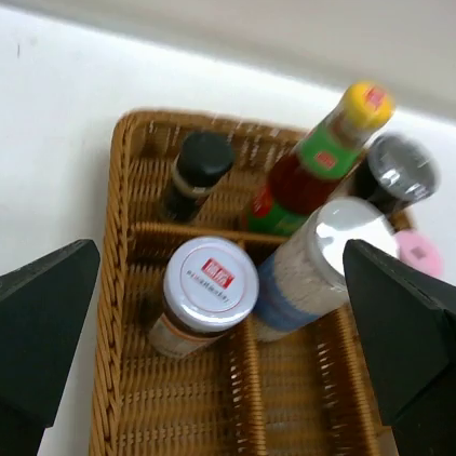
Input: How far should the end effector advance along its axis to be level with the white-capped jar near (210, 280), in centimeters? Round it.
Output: About 5 centimeters.
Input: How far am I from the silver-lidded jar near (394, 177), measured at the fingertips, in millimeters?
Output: It measures 224 millimeters.
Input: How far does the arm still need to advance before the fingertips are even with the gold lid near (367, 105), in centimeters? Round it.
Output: About 13 centimeters.
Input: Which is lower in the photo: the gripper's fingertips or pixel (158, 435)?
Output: Pixel (158, 435) is lower in the photo.
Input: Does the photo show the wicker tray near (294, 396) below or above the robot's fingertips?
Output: The wicker tray near (294, 396) appears below the robot's fingertips in the photo.
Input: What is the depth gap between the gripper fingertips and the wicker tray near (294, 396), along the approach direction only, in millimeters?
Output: Approx. 15 millimeters.
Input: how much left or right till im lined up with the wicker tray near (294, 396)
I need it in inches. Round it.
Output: 2 inches right to line up with the wicker tray near (294, 396).
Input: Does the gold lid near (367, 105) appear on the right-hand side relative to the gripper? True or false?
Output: True
